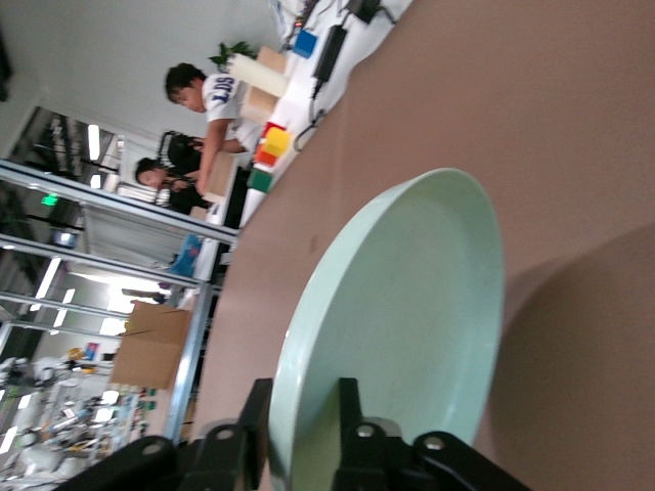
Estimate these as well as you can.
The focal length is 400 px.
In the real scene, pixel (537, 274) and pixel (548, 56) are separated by 161 millimetres, point to point.
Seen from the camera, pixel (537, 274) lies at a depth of 239 millimetres.
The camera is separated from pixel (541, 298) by 233 millimetres.
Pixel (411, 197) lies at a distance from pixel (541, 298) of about 122 millimetres.
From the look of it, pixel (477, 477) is 94 millimetres from the camera.
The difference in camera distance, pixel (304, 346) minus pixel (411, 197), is -53 millimetres.
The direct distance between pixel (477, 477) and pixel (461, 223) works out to 124 millimetres.
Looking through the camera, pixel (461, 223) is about 194 millimetres away.
